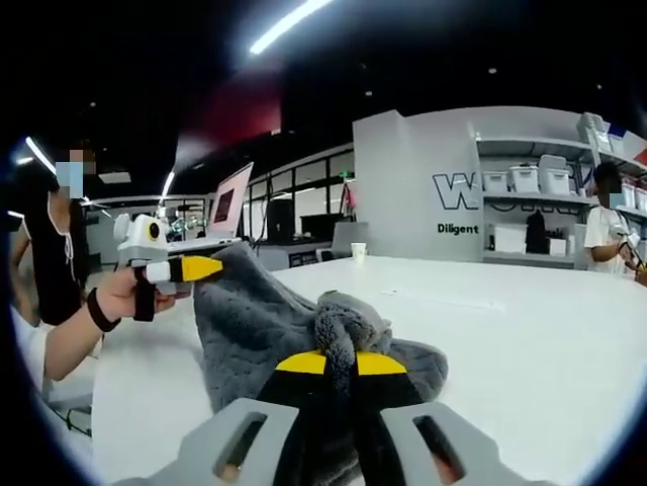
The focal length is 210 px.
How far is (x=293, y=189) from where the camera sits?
4.61 meters

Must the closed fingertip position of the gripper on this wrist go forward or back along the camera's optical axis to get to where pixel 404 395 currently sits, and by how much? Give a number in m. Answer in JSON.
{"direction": "back", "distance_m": 0.062}

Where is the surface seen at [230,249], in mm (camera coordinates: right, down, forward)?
(-113, -4, 213)

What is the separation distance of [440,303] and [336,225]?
2255 mm

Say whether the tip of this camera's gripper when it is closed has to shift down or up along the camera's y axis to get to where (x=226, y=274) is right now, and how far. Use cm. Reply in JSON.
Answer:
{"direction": "up", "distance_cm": 3.2}

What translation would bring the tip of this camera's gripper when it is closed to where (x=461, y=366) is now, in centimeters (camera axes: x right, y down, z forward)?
(13.0, 7.0, 5.6)

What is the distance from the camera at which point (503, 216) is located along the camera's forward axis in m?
1.88

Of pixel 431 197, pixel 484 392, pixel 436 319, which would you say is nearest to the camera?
pixel 484 392

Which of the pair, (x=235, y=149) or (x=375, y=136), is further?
(x=375, y=136)

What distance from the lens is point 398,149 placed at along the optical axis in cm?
251.2

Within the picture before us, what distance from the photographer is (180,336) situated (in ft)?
0.80

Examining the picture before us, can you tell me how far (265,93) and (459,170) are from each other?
8.081 feet

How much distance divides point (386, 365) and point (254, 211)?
226.27 inches

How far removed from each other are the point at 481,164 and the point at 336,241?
80.59 inches

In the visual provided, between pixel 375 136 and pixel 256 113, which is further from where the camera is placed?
pixel 375 136

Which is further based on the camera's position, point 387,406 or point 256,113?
point 256,113

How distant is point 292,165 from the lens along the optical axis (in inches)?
181.17

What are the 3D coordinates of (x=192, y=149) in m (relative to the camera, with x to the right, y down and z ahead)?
(-0.560, -0.409, 0.626)

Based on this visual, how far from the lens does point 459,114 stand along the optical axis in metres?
1.99

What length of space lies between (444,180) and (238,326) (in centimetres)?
274.2

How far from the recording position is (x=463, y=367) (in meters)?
0.18

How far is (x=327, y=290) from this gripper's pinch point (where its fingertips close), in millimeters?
402

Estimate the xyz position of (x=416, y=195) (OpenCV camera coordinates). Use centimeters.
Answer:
(103.3, -73.2, 252.2)

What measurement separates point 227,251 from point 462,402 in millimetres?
279

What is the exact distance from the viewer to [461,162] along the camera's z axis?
2.12 meters

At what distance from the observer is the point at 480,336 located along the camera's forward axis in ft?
0.78

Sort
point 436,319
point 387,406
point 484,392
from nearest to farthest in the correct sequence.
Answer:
1. point 387,406
2. point 484,392
3. point 436,319
